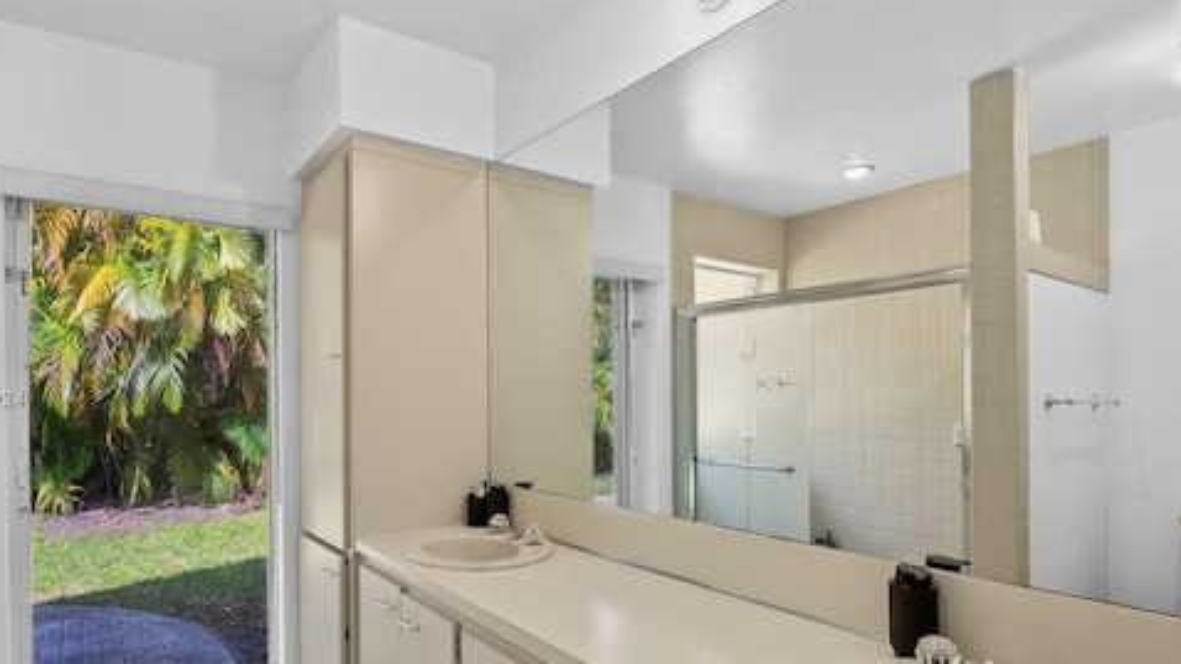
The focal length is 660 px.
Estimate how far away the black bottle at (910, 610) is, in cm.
124.8
